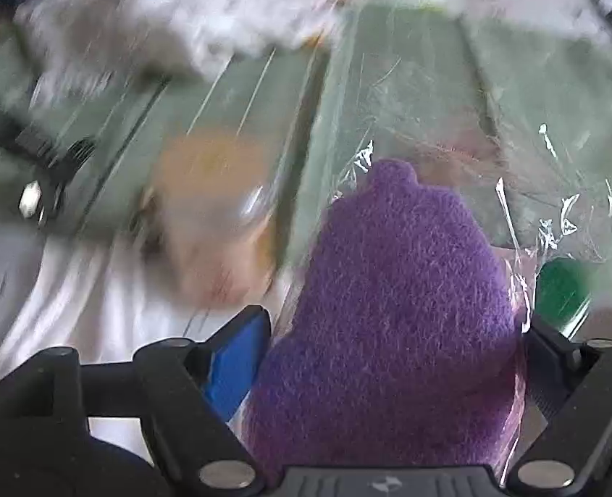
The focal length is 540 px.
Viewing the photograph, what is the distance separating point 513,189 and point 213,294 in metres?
0.28

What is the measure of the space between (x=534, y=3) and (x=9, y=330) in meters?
0.92

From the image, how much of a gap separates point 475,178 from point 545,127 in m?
0.14

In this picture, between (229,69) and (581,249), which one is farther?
(229,69)

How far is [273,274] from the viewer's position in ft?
1.25

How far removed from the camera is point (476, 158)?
1.597 ft

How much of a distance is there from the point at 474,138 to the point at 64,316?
1.330ft

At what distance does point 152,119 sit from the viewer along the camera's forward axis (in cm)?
52.0

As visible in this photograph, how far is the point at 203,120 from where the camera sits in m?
0.52

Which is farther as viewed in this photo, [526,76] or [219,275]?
[526,76]

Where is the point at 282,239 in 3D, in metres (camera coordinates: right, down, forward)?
(-0.018, -0.007, 0.411)

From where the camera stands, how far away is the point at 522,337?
0.365ft

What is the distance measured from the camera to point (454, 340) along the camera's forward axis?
110mm

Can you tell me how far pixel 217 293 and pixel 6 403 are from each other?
27.6cm

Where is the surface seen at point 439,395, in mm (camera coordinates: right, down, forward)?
(26, 31, 106)

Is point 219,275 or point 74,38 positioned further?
point 74,38

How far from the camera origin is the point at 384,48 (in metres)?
0.65

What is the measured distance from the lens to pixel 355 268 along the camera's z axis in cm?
12.2

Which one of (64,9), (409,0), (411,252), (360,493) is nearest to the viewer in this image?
(360,493)

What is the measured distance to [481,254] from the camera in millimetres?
119

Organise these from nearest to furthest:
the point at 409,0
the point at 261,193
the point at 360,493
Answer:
1. the point at 360,493
2. the point at 261,193
3. the point at 409,0

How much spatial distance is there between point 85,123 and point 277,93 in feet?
0.68

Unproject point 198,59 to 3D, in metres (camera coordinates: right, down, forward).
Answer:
(-0.112, -0.186, 0.511)
